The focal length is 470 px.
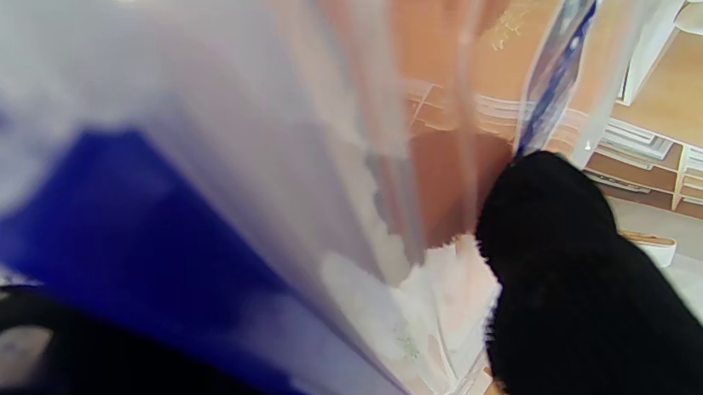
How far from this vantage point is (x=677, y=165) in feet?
2.266

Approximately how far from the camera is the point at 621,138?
28.53 inches

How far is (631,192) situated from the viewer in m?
0.694

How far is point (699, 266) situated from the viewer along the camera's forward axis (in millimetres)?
591

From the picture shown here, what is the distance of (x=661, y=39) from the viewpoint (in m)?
0.719

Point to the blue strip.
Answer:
[131, 242]
